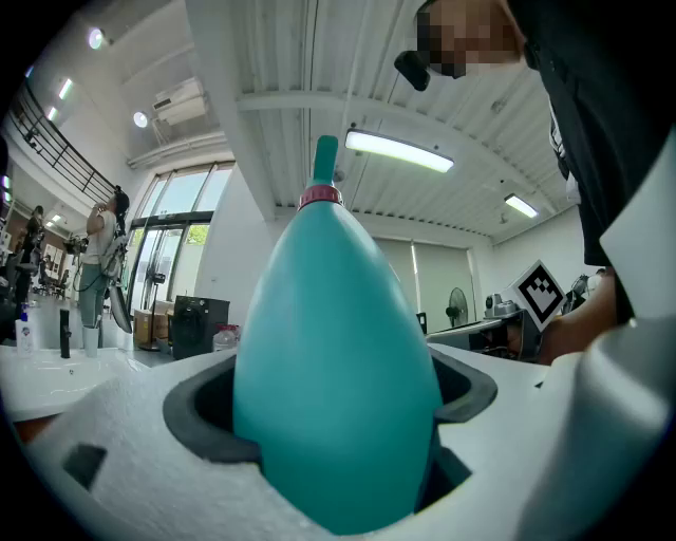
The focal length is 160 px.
Prompt: Depth reading at point <290, 133>? A rough figure will do.
Response: 1.4 m

Prompt: How much distance separates the camera from point <213, 230>? A rough figure will do.
Response: 2.5 m

Prompt: Could you estimate how far point <324, 123> is from the camera? A rough figure will do.
Response: 1.3 m

Prompt: Point <396, 237> — depth? A rough figure will do.
Response: 2.9 m

Prompt: Quick one: depth of point <277, 238>? A rough figure will do.
Response: 2.7 m

Prompt: Which is the far one, point <225, 192> or point <429, 199>?
Response: Point <225, 192>

Prompt: Kindly provide the distance between point <429, 199> and point <277, 238>. A rough figure will do.
Response: 2.7 m

